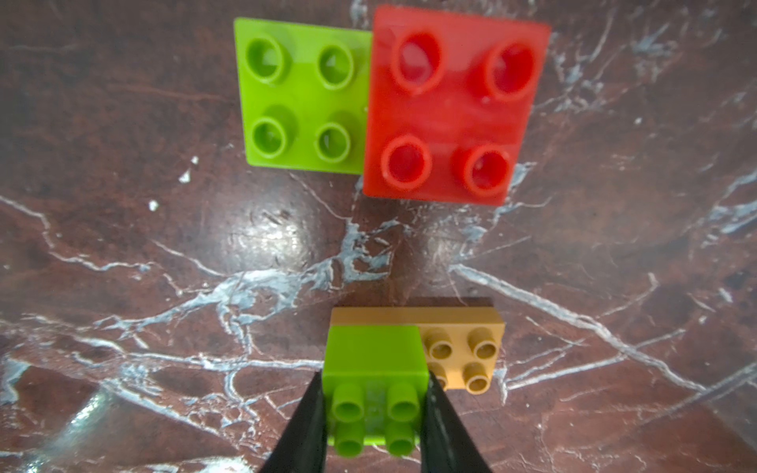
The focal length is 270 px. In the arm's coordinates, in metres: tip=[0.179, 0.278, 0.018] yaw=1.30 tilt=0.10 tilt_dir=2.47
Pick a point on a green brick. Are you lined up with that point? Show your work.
Green brick: pixel (375, 355)
Where the gripper would land: (373, 383)
Gap right in the image ≈ 0.000 m
Gap up in the image ≈ 0.018 m
Image right, in the arm's axes = (cos(yaw), sin(yaw)) = (cos(1.30), sin(1.30)) = (0.267, 0.964)
Image up, in the arm's axes = (-sin(yaw), cos(yaw)) = (-0.964, 0.267)
Move = gap right × image right + gap up × image up = 0.000 × (0.267, 0.964) + 0.018 × (-0.964, 0.267) = (-0.017, 0.005) m
Goal = tip + move = (0.179, 0.278) + (-0.017, 0.005) = (0.162, 0.283) m
Distance to move = √((-0.017)² + 0.005²) = 0.018 m
Lined up (within 0.02 m)? 0.018 < 0.02, so yes
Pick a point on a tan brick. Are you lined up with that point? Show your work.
Tan brick: pixel (462, 347)
Where the gripper would land: (373, 383)
Gap right in the image ≈ 0.033 m
Gap up in the image ≈ 0.008 m
Image right, in the arm's axes = (cos(yaw), sin(yaw)) = (cos(1.30), sin(1.30)) = (0.267, 0.964)
Image up, in the arm's axes = (-sin(yaw), cos(yaw)) = (-0.964, 0.267)
Move = gap right × image right + gap up × image up = 0.033 × (0.267, 0.964) + 0.008 × (-0.964, 0.267) = (0.001, 0.034) m
Goal = tip + move = (0.179, 0.278) + (0.001, 0.034) = (0.180, 0.312) m
Distance to move = √(0.001² + 0.034²) = 0.034 m
Lined up (within 0.02 m)? 0.034 ≥ 0.02, so no
